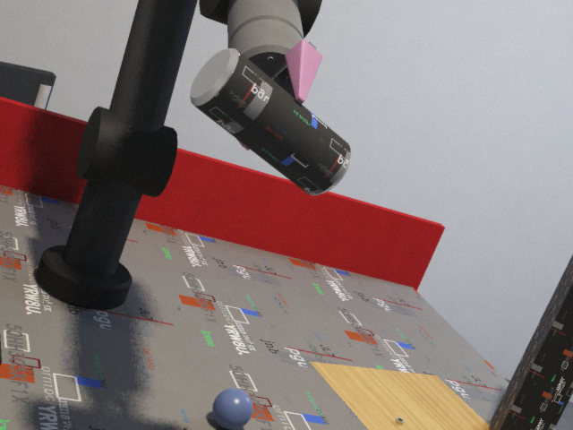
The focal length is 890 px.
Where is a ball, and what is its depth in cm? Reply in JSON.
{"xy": [232, 408], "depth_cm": 91.7}
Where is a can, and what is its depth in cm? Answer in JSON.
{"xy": [270, 122], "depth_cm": 66.8}
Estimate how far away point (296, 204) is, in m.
1.555
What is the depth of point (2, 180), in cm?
137.7
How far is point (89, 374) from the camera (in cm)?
93.6
